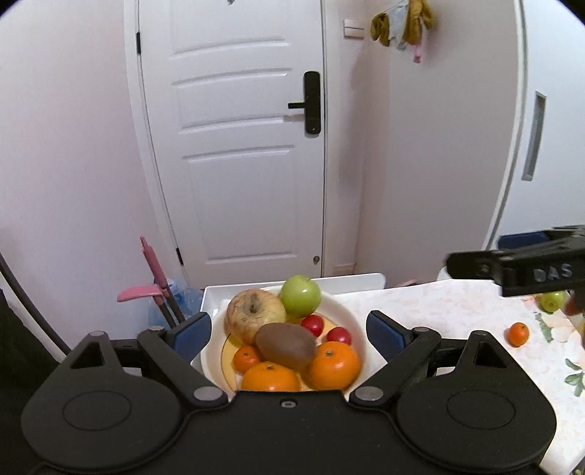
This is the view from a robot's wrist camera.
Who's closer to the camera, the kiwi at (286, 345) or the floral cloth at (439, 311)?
The kiwi
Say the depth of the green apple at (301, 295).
0.33 m
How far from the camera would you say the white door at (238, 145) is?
1.09 m
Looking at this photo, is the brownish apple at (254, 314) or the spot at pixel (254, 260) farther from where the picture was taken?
The spot at pixel (254, 260)
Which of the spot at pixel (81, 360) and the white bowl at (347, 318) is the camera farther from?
The white bowl at (347, 318)
